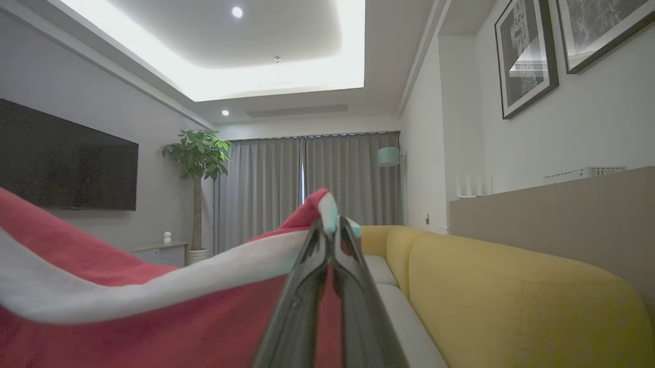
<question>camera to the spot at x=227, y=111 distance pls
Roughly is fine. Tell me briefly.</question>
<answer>Looking through the camera, the spot at x=227, y=111 is about 3632 millimetres away.</answer>
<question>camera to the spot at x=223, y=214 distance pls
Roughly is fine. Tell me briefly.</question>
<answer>Looking through the camera, the spot at x=223, y=214 is about 3961 millimetres away.</answer>
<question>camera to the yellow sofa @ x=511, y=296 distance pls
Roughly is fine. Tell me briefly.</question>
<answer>Looking through the camera, the yellow sofa @ x=511, y=296 is about 532 millimetres away.</answer>
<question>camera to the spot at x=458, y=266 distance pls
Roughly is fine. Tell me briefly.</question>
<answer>Looking through the camera, the spot at x=458, y=266 is about 815 millimetres away.</answer>
